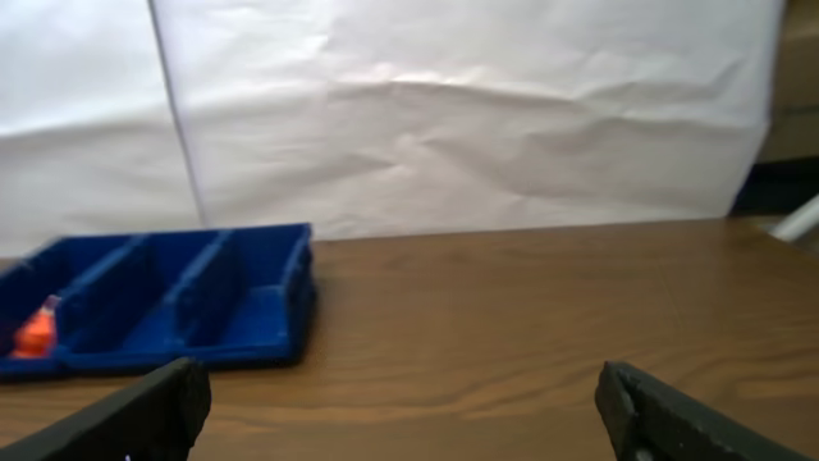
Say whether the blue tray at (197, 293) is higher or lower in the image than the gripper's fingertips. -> higher
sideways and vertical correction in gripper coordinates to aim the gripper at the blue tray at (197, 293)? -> left by 19.8cm / down by 15.7cm
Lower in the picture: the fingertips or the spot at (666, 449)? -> the spot at (666, 449)
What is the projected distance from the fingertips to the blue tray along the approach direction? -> 23.6cm
